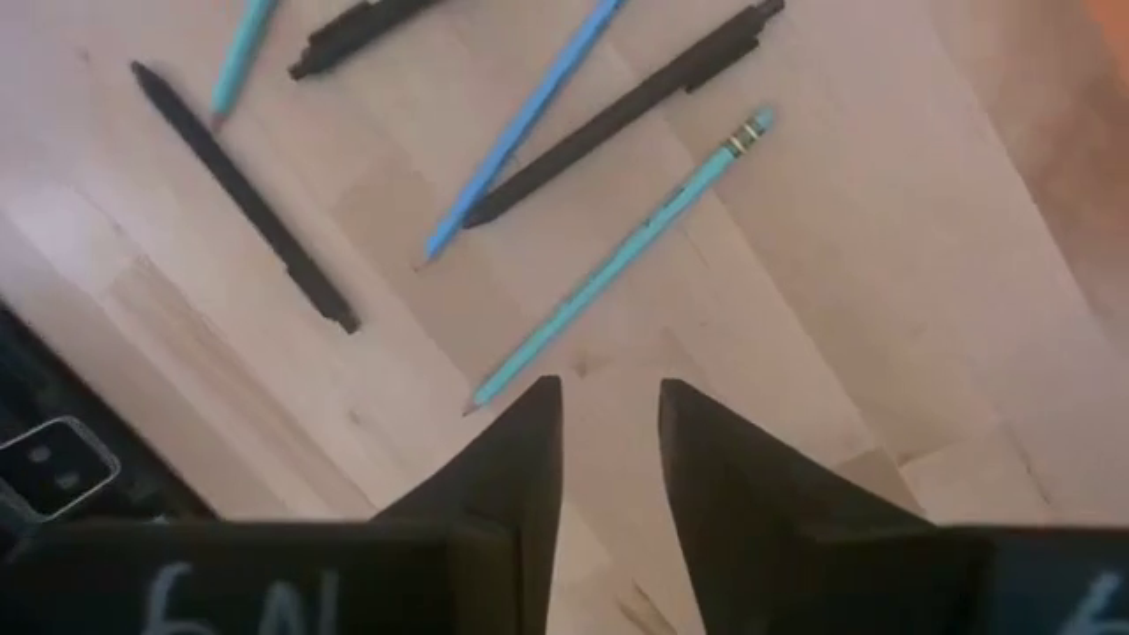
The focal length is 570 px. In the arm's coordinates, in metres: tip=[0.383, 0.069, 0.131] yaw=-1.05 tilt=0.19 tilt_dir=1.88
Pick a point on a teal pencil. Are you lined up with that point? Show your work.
Teal pencil: pixel (616, 256)
Spot straight below the gripper: (651, 255)
Gap right in the image ~ -0.015 m
Gap up in the image ~ 0.000 m
Image right, in the arm's axes = (cos(yaw), sin(yaw)) = (cos(-1.05), sin(-1.05)) = (0.498, -0.867)
Image up, in the arm's axes = (-sin(yaw), cos(yaw)) = (0.867, 0.498)
Move = gap right * image right + gap up * image up = -0.015 * (0.498, -0.867) + 0.000 * (0.867, 0.498) = (-0.007, 0.013) m
Goal = tip + move = (0.383, 0.069) + (-0.007, 0.013) = (0.376, 0.082) m
Distance to move = sqrt((-0.007)**2 + 0.013**2) = 0.015 m
Lined up (within 0.02 m)? 0.015 < 0.02, so yes
